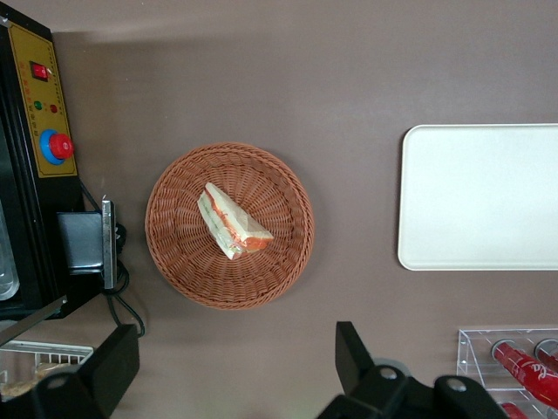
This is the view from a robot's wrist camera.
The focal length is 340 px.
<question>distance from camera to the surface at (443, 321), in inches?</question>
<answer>Roughly 25.7 in</answer>
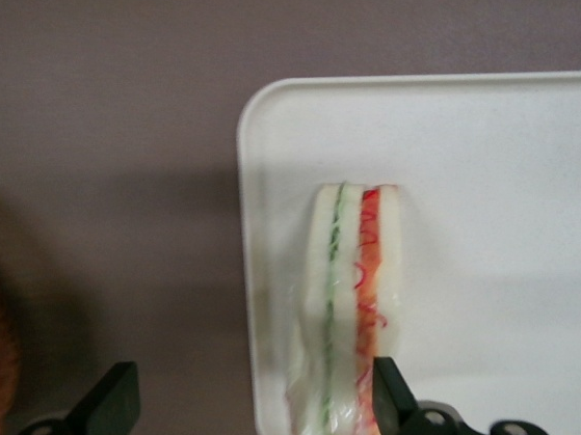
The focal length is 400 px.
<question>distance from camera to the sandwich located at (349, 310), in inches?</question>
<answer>Roughly 7.1 in</answer>
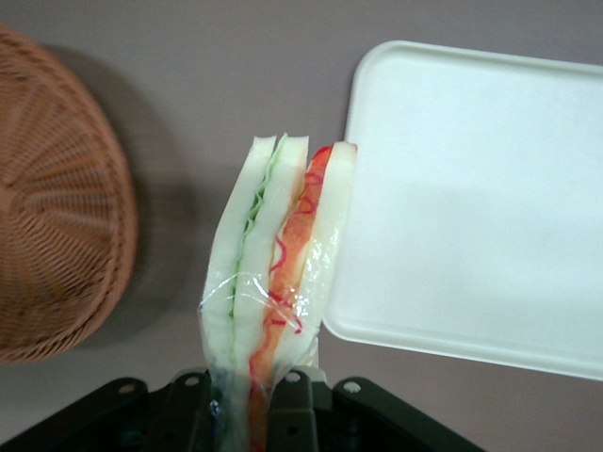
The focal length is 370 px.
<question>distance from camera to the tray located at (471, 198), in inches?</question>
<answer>Roughly 12.7 in</answer>
